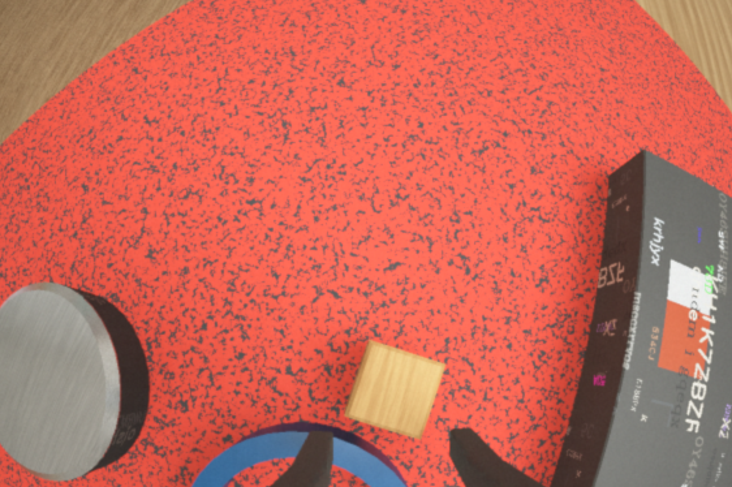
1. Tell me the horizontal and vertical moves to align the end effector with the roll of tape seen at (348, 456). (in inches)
Left 0.6 inches, down 0.3 inches.
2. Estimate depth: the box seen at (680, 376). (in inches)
5.6 inches.
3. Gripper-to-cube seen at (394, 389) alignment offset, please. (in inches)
Right 0.0 inches, up 0.7 inches.
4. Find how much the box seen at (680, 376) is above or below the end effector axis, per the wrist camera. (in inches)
Up 0.7 inches.
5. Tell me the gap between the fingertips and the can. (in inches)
5.1 inches.
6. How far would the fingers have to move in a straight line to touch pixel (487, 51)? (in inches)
8.1 inches.
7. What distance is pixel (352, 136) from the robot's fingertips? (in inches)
5.4 inches.
